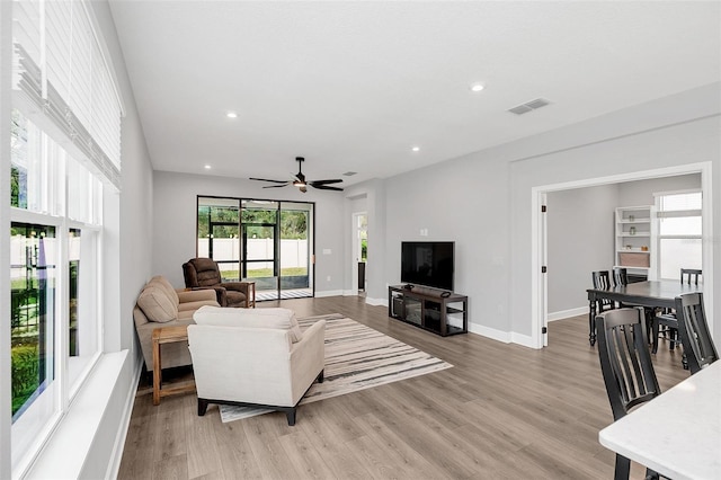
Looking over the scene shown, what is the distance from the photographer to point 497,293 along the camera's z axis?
194 inches

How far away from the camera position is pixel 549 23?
2.12m

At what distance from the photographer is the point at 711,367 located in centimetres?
152

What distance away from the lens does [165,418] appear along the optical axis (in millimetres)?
2676

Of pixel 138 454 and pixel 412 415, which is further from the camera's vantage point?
pixel 412 415

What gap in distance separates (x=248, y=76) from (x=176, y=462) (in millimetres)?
2855

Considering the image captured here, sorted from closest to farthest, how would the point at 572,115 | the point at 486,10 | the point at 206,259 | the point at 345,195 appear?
the point at 486,10
the point at 572,115
the point at 206,259
the point at 345,195

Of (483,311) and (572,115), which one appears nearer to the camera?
(572,115)

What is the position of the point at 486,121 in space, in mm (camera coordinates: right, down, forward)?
(1442, -1364, 3865)

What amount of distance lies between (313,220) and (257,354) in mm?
6080

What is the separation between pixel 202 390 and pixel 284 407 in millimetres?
686

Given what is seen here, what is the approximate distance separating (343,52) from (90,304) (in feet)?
7.77

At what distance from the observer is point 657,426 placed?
3.44ft

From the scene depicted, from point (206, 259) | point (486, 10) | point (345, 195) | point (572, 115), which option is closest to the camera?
point (486, 10)

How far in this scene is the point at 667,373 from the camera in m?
3.56

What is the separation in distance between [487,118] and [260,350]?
3.34 m

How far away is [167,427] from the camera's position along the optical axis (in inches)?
100.0

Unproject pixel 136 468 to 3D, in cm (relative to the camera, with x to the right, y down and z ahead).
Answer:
(-138, 141, 208)

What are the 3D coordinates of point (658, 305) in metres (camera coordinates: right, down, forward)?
(3.25, 0.72, 3.67)

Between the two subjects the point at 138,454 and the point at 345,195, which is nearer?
the point at 138,454

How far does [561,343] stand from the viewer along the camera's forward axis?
4730mm

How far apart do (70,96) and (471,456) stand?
287cm

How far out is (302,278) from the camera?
8453 millimetres
